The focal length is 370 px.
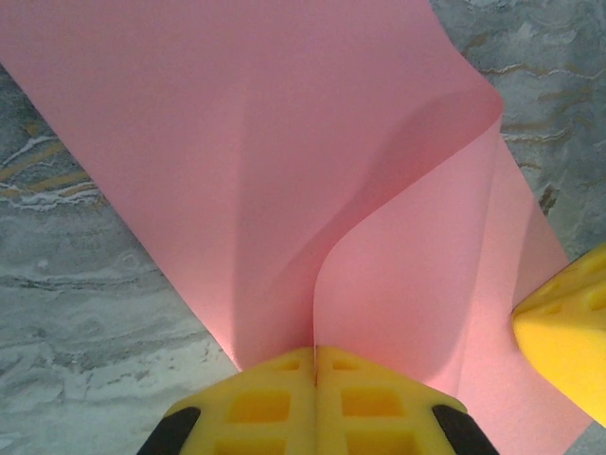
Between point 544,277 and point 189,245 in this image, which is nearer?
point 189,245

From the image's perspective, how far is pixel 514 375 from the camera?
0.370 ft

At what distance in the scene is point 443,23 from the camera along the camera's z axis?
104 millimetres

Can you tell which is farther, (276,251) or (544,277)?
(544,277)

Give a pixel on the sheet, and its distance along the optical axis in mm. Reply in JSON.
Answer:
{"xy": [285, 171], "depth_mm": 91}

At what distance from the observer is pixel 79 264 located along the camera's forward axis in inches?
3.16

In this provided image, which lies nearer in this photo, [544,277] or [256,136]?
[256,136]

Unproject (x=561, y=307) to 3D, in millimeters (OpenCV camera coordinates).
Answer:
(66, 21, 96)

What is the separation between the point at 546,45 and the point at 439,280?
0.265 feet

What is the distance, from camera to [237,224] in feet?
0.291

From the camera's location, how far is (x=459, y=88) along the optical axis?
0.105 metres

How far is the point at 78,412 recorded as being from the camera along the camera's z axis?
0.264 feet

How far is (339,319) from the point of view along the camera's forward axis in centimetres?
9.5

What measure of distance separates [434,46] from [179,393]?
111 mm

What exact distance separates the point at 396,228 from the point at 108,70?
7.8cm

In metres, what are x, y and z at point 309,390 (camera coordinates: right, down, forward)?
(0.000, 0.030, 0.069)

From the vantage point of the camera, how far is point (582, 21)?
0.386ft

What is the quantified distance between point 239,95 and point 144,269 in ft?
0.151
